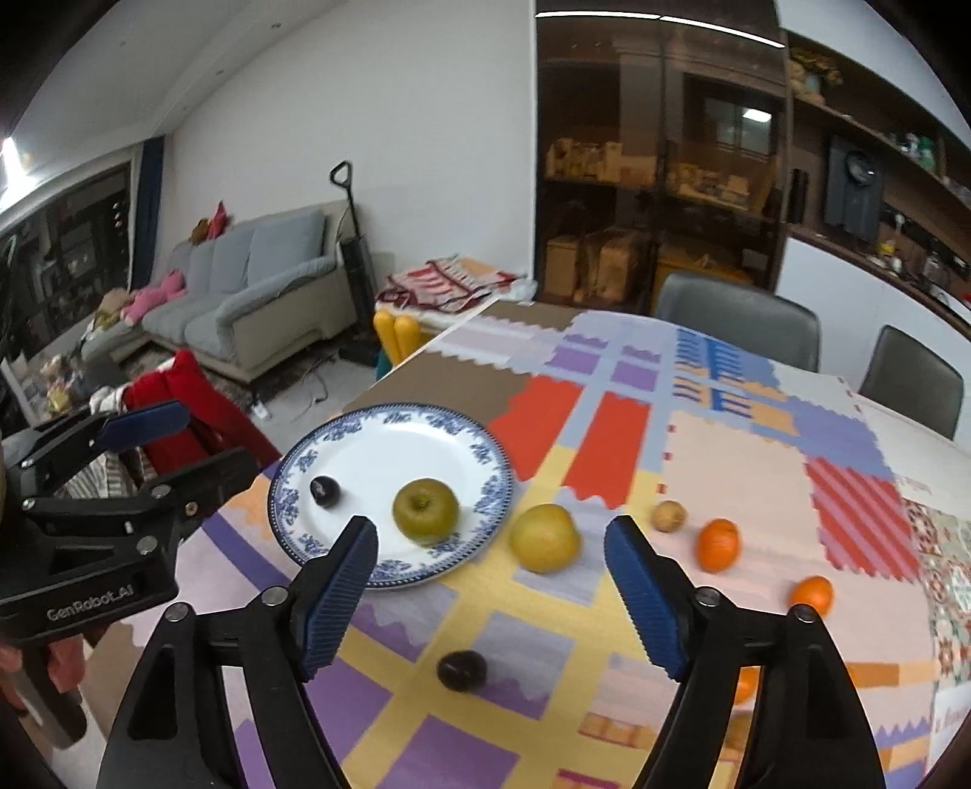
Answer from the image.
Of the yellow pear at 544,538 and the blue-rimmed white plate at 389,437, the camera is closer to the yellow pear.
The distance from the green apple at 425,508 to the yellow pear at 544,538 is 8.2 centimetres.
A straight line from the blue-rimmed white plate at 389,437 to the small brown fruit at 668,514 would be 26.8 centimetres long.
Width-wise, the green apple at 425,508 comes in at 4.7 centimetres.
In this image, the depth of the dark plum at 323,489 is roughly 28.3 centimetres.
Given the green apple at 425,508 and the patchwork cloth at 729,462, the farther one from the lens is the patchwork cloth.
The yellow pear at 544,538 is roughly 4.6 centimetres across.
